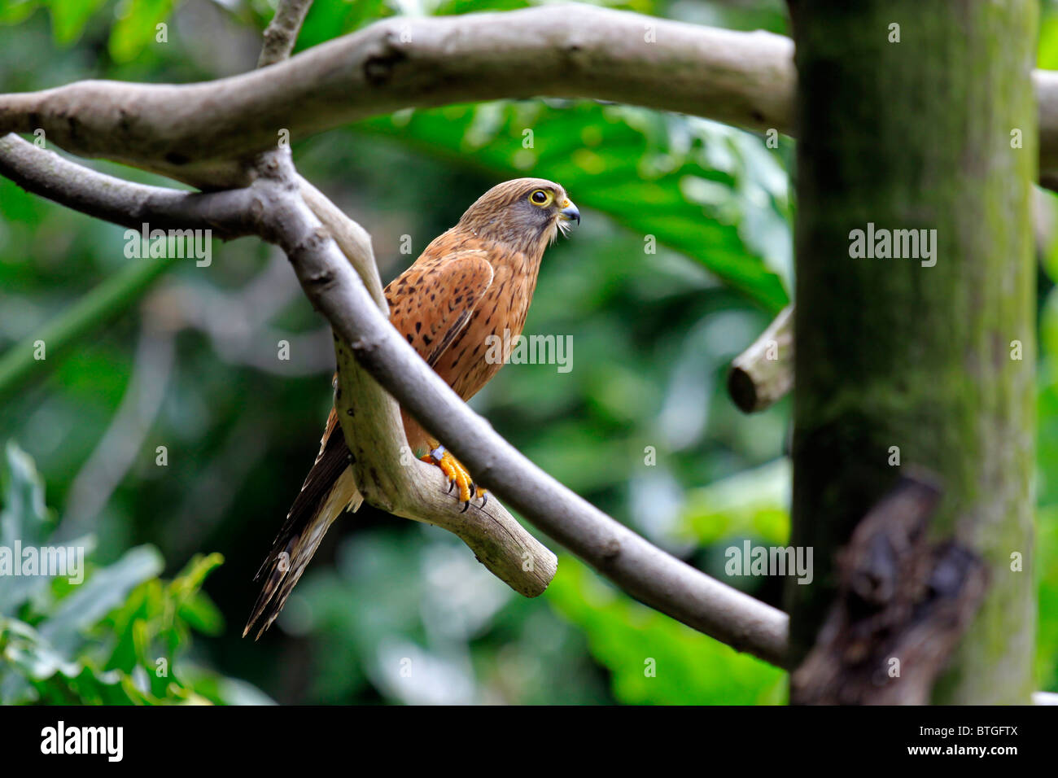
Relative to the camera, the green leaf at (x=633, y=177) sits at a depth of 118 centimetres.
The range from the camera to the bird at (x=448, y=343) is 96 centimetres.
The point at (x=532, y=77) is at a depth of 62 centimetres.
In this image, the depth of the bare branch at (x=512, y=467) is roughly 67 centimetres.
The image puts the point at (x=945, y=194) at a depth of 62 centimetres.
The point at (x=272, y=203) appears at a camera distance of 69 centimetres.
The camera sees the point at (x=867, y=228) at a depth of 62 centimetres.
